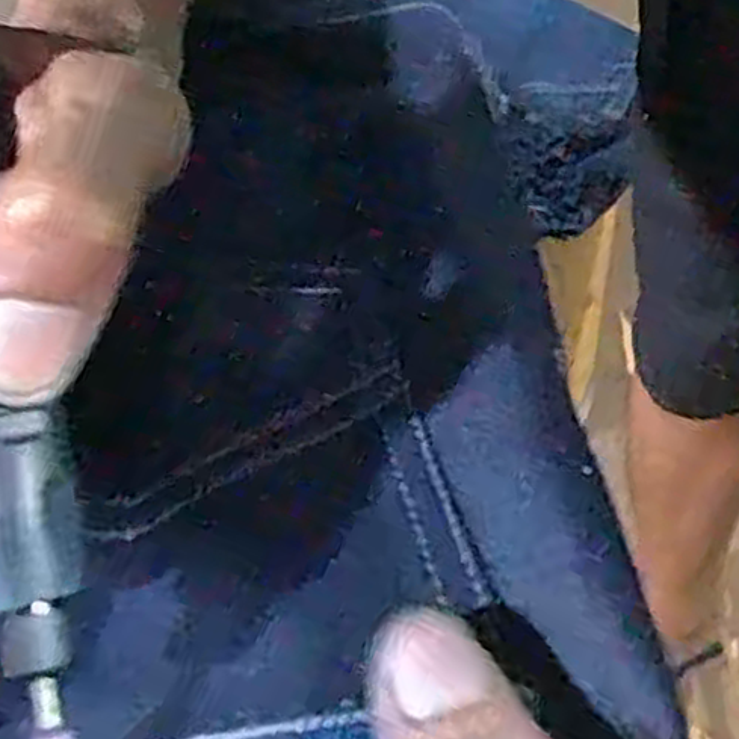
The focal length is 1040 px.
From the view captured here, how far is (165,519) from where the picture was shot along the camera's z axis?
0.212 m

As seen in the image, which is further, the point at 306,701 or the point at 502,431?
the point at 502,431

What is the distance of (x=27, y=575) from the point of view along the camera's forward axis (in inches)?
6.74

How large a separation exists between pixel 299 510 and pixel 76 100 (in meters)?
0.091

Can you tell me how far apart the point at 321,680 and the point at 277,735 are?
11mm

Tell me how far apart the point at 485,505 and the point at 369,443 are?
2.7cm

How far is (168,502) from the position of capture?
214mm

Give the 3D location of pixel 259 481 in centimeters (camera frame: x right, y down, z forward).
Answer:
(-2.2, 2.2, 21.5)

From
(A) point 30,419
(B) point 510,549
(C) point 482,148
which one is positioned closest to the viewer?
(A) point 30,419

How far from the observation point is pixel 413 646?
0.590 ft

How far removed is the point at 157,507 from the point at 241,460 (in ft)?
0.062

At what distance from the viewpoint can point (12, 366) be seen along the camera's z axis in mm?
166

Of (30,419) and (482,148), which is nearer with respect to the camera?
(30,419)

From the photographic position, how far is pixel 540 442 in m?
0.208

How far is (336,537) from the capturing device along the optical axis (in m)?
0.206

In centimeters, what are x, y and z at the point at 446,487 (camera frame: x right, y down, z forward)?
(1.5, 2.2, 20.7)

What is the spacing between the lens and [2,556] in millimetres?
170

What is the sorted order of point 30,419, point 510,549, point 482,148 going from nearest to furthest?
point 30,419 → point 510,549 → point 482,148

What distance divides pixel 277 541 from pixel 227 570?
0.035 feet

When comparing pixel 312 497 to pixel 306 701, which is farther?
pixel 312 497

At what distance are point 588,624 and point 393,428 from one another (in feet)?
0.175

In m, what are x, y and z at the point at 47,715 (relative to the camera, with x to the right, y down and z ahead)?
(-0.052, 0.054, 0.176)

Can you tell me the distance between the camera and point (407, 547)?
0.202 meters
